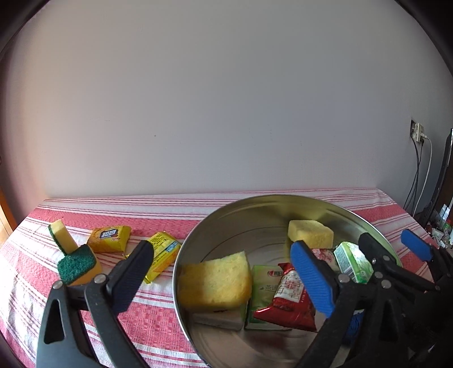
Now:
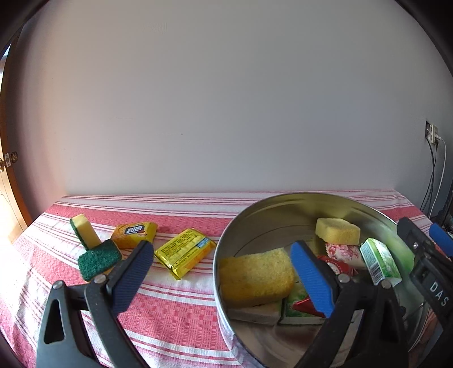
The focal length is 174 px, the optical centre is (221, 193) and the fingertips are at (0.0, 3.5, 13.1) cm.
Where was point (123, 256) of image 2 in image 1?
[99, 261]
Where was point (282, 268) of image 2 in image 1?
[236, 274]
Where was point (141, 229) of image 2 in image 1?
[115, 233]
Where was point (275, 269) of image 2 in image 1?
[229, 275]
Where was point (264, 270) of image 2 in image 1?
[217, 277]
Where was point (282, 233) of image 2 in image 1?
[253, 235]
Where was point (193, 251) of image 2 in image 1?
[162, 255]
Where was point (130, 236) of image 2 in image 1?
[105, 241]
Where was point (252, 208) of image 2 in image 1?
[221, 211]
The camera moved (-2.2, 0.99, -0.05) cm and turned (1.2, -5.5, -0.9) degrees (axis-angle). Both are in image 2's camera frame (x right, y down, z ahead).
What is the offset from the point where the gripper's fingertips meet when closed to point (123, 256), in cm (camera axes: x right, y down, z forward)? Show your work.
Match in image 1: (99, 261)
Lens distortion: too large to triangulate
Depth ≈ 21.6 cm
Right of the camera ≈ -14.6 cm
Down from the camera ≈ 9.5 cm
Offset = (right, down, depth) − fingertips = (-14.6, 9.5, 21.6) − (0.0, 3.5, 13.1) = (-14.6, 6.0, 8.5) cm
Would the fingertips close on that exact spot? no
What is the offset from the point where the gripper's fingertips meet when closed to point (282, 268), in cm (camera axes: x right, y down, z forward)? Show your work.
Match in image 1: (236, 274)
Lens distortion: too large to triangulate
Depth ≈ 13.8 cm
Right of the camera ≈ 5.4 cm
Down from the camera ≈ 6.7 cm
Offset = (right, down, depth) − fingertips = (5.4, 6.7, 13.8) − (0.0, 3.5, 13.1) = (5.4, 3.2, 0.7) cm
Would the fingertips close on that exact spot? no
